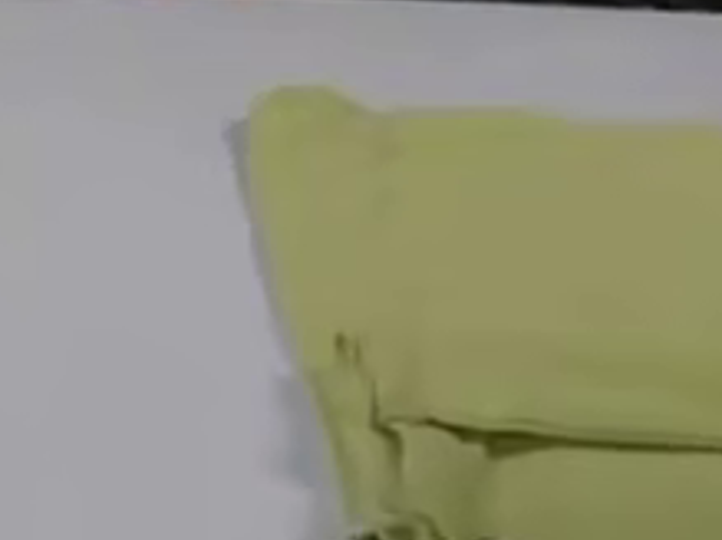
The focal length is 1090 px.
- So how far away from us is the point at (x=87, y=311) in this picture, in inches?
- The depth is 12.1in.
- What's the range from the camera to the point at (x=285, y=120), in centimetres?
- About 41.4cm from the camera.
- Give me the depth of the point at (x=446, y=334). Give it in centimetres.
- It's about 31.2cm away.
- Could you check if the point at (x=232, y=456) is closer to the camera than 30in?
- yes
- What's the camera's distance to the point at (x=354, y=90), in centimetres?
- Depth: 46.7cm.
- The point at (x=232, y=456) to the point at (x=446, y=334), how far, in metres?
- My estimate is 0.079m.
